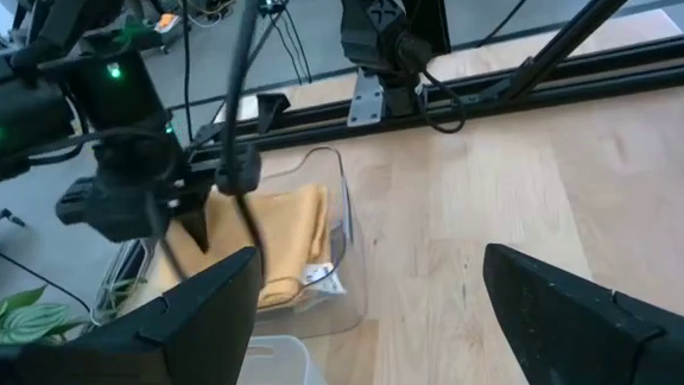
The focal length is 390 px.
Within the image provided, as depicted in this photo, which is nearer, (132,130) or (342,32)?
(132,130)

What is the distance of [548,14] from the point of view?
6.973 feet

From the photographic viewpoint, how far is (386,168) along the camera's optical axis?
0.51 m

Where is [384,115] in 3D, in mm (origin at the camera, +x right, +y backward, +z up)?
(60, -555, 110)

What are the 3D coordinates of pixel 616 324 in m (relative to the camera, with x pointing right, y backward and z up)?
(0.045, -0.063, -0.022)

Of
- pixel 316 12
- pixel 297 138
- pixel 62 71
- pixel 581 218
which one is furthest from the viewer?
pixel 316 12

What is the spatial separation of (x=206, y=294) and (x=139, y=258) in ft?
1.74

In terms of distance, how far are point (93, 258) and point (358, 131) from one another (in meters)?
2.05

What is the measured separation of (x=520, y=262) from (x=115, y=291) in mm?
529

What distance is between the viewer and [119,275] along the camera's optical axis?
1.659ft

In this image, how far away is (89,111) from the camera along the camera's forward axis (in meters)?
0.28

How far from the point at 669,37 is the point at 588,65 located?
93 mm

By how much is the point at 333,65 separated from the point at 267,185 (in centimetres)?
212.8

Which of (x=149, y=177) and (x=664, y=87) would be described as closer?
(x=149, y=177)

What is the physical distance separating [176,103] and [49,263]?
4.705 feet

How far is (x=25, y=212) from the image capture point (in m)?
2.63

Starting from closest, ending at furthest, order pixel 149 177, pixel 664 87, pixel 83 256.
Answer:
pixel 149 177 → pixel 664 87 → pixel 83 256

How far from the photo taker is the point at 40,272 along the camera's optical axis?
208.9cm

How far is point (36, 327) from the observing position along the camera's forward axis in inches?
13.52

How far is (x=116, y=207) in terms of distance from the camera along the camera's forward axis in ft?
0.92

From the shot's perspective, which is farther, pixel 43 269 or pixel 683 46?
pixel 43 269

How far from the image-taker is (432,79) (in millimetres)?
544

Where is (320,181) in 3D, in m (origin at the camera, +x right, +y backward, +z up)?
(-0.031, -0.538, 0.016)
